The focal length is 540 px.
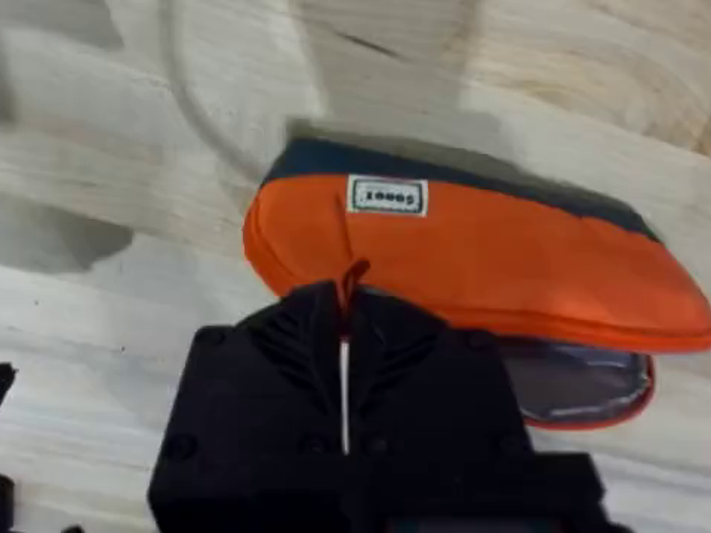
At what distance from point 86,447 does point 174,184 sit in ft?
0.755

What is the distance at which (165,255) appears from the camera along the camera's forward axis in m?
0.314

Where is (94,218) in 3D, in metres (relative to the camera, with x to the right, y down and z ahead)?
(-0.147, -0.027, 0.300)

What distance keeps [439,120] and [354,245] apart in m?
0.090

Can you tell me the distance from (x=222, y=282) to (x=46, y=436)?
194 mm

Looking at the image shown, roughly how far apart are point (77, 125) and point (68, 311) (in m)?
0.123

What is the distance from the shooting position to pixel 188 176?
11.39 inches

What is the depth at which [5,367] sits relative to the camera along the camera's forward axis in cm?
20.8

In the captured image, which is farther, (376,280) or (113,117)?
(113,117)

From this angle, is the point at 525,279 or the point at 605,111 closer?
the point at 525,279

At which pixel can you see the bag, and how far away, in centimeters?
(482,259), 23.5 centimeters

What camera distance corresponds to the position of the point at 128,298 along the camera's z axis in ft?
1.079

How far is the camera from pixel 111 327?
1.115 ft

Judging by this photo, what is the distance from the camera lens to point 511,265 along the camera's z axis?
0.767 ft

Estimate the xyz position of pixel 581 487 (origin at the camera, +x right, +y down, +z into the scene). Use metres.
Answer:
(0.040, 0.040, 0.099)

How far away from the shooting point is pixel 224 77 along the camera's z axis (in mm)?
263

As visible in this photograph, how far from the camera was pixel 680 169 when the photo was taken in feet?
0.976

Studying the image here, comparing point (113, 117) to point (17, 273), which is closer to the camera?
point (113, 117)
